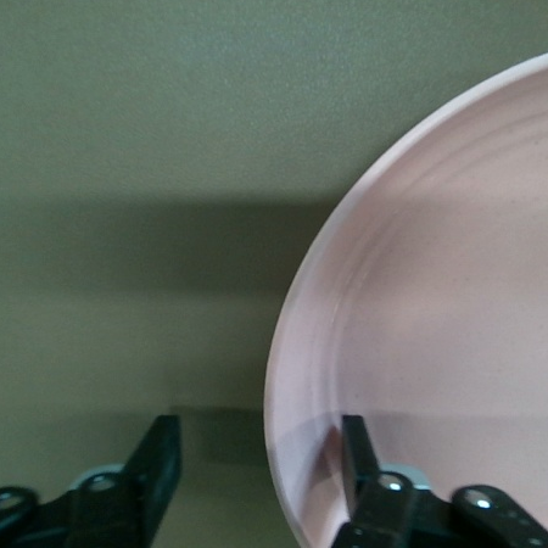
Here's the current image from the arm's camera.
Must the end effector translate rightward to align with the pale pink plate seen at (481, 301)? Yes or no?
yes
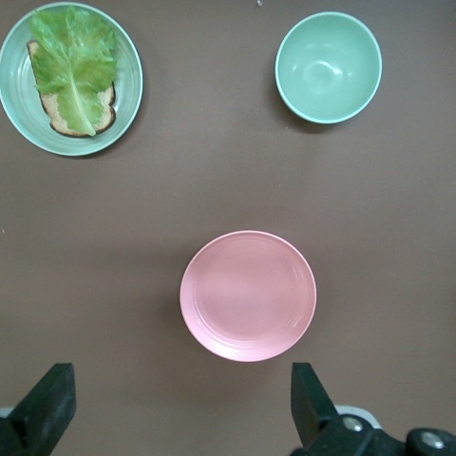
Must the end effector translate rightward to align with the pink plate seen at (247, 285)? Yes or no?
yes
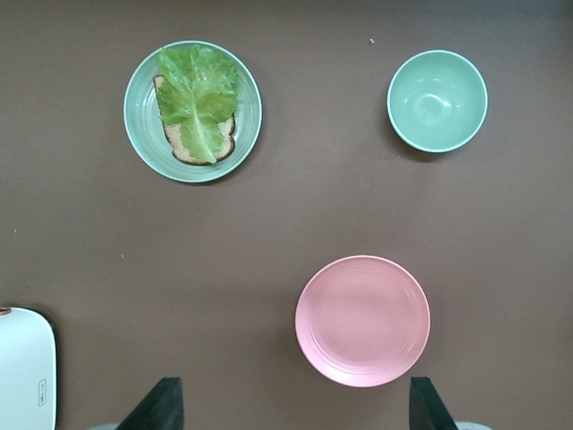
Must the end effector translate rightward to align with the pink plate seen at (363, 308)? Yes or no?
yes
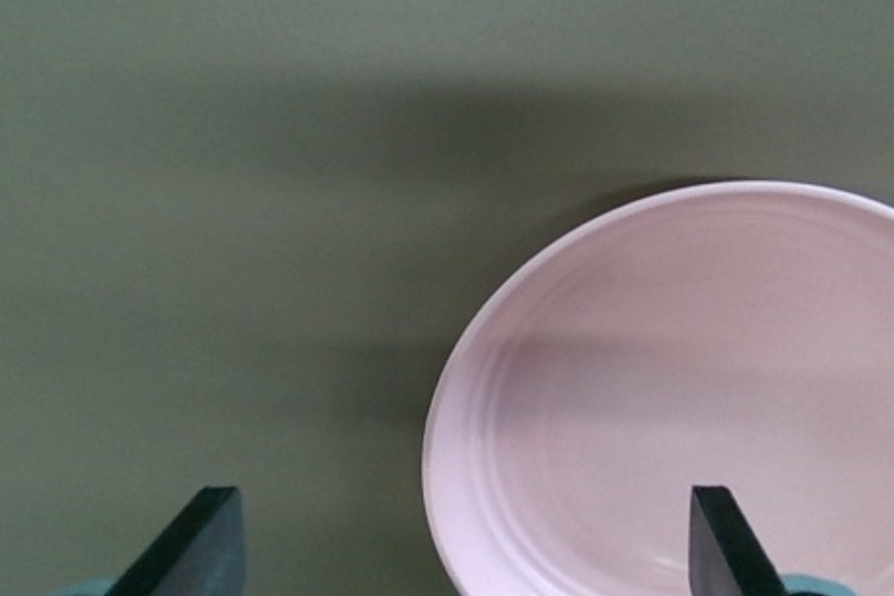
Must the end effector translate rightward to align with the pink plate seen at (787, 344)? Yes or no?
yes
